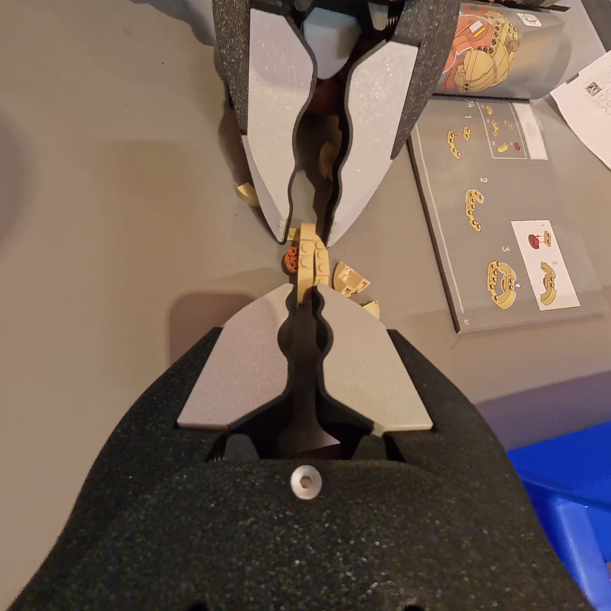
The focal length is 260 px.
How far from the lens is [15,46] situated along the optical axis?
15.6 cm

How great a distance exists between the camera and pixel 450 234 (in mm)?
178

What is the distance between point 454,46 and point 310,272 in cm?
18.8

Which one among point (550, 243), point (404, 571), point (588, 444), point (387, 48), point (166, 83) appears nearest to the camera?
point (404, 571)

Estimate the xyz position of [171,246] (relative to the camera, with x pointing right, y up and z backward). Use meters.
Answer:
(-0.076, 0.033, -0.146)

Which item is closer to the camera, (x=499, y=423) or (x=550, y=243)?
(x=499, y=423)

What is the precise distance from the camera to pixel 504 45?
179mm

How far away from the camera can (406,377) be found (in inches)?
3.02

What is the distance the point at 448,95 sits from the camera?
20.4 cm

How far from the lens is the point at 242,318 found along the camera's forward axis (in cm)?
10.0

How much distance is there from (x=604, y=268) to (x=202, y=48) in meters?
0.339

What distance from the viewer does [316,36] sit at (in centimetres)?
11.6

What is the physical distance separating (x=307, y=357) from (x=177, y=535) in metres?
0.104

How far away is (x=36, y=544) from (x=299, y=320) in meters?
0.148

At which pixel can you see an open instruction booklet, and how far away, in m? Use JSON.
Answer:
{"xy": [516, 211], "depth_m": 0.193}

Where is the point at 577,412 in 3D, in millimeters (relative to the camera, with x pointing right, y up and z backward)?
(175, -69, -165)

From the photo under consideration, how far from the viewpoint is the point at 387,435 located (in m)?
0.063

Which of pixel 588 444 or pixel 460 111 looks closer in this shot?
pixel 588 444
